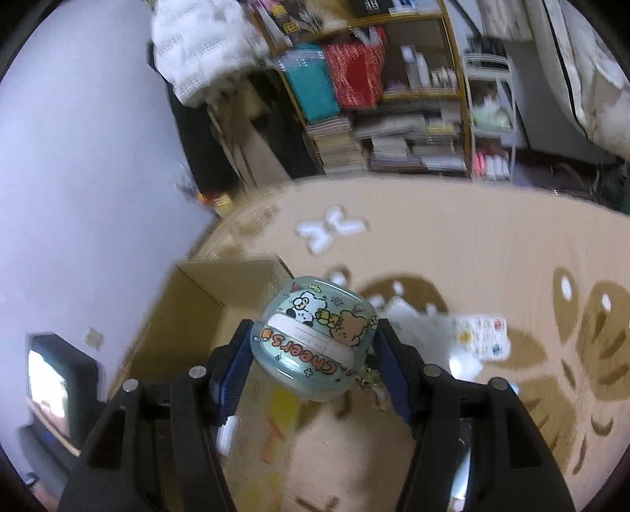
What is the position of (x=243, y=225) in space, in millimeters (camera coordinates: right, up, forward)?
(-150, 76, 491)

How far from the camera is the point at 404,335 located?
0.200 meters

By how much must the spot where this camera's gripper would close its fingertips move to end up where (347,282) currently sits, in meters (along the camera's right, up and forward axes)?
(0.038, 0.011, 0.161)

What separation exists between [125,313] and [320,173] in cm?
118.7

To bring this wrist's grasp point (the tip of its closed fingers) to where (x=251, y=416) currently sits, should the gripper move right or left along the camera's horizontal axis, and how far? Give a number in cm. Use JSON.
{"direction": "left", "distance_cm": 4.5}

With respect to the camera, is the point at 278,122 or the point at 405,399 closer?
the point at 405,399

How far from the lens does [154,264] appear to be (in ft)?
3.330

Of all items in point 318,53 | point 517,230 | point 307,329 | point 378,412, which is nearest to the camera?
point 307,329

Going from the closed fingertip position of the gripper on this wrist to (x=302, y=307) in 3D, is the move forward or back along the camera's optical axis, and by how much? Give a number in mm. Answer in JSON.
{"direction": "back", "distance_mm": 24}

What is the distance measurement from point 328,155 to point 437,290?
0.930m

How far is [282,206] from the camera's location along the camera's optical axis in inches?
18.27

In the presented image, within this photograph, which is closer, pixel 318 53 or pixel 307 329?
pixel 307 329

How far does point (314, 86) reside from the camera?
73.8 centimetres

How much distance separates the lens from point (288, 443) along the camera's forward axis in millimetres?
183

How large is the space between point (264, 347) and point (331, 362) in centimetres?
2.9

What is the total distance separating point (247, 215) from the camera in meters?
0.515

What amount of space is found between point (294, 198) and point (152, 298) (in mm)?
1002

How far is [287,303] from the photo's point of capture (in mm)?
107

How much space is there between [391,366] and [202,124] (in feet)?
3.498

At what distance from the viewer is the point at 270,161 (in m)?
1.025

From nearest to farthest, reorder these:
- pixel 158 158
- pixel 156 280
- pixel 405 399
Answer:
pixel 405 399 < pixel 158 158 < pixel 156 280

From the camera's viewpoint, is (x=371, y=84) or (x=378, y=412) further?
(x=371, y=84)

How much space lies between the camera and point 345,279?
0.293 metres

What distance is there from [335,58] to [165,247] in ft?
3.695

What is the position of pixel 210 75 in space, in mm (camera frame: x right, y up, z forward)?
(-319, 571, 531)

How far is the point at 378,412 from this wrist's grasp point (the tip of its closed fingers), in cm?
13.5

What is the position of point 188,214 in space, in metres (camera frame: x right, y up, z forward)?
(-0.662, 0.245, 1.139)
